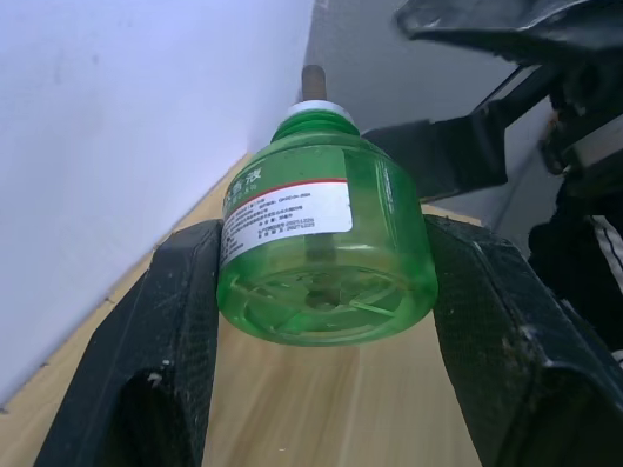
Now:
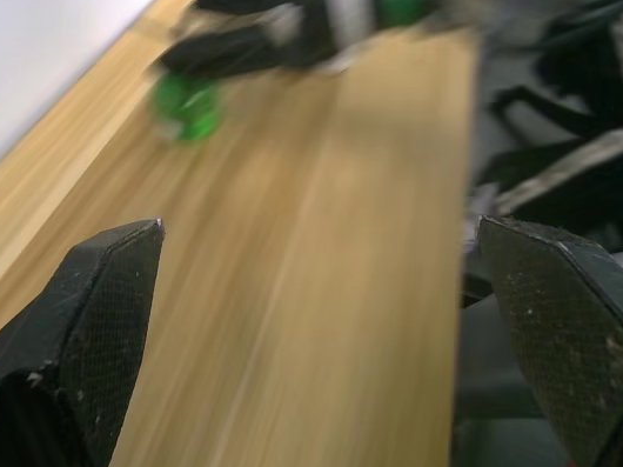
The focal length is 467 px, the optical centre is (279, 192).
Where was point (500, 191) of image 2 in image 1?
hidden
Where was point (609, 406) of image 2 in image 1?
on the gripper
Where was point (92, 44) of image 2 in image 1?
[109, 275]
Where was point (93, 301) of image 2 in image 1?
on the gripper
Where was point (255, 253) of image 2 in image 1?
out of view
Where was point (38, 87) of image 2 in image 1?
[46, 328]
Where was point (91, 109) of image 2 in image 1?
hidden
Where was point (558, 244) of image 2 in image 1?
on the gripper
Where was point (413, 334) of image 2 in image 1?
out of view
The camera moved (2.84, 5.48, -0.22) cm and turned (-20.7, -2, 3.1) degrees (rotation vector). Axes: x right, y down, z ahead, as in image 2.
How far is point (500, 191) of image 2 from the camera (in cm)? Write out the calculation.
Match in image 1: hidden, so can't triangulate
Depth by eye ~ 106.6 cm
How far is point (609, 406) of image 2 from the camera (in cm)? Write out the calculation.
Match in image 1: it moves with the camera, so can't triangulate
Depth by eye ~ 6.2 cm
